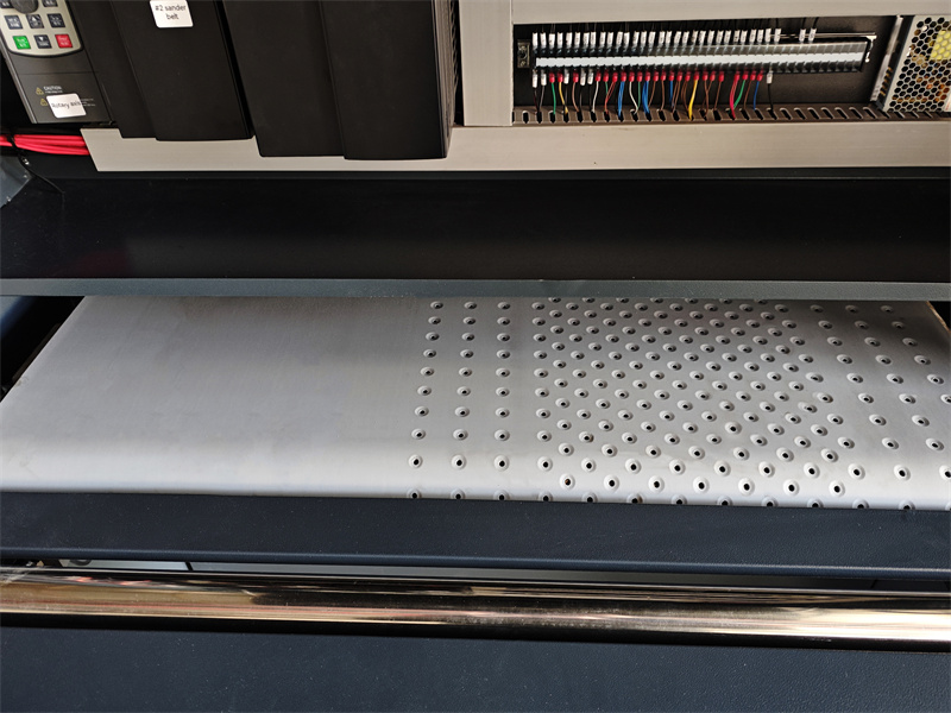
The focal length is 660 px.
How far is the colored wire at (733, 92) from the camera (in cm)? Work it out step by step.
Edge pixels: (737, 71), (731, 117)
Physical size ≈ 4.2 cm
Apparent size = √((737 − 731)² + (117 − 71)²) = 46 px
Distance from the camera = focal length × physical size ÷ apparent size = 660 × 4.2 ÷ 46 = 60.3 cm
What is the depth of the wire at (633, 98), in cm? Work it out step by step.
Edge pixels: (631, 75), (636, 114)
Physical size ≈ 3.6 cm
Apparent size = √((636 − 631)² + (114 − 75)²) = 39 px
Distance from the camera = focal length × physical size ÷ apparent size = 660 × 3.6 ÷ 39 = 60.9 cm
